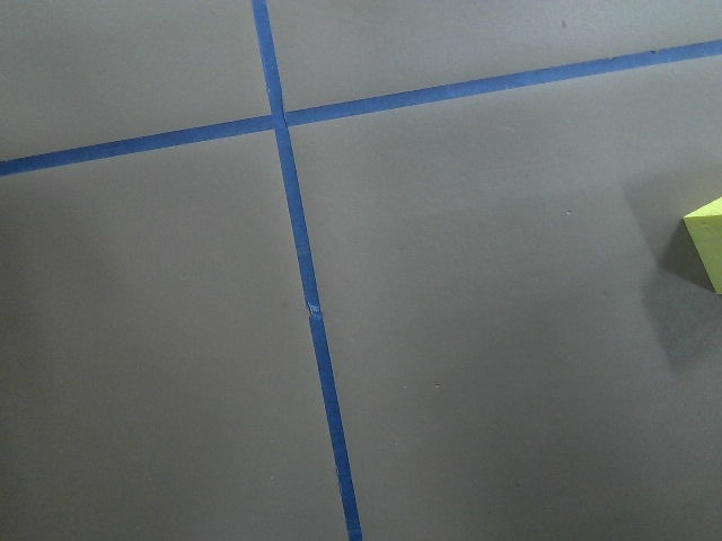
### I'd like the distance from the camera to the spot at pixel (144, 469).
About 14.9 inches

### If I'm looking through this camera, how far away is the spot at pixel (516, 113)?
About 14.6 inches

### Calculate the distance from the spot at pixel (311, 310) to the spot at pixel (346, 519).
About 6.1 inches

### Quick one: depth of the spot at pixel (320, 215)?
About 14.6 inches

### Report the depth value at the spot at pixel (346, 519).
About 15.1 inches

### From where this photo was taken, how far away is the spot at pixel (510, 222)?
About 14.7 inches

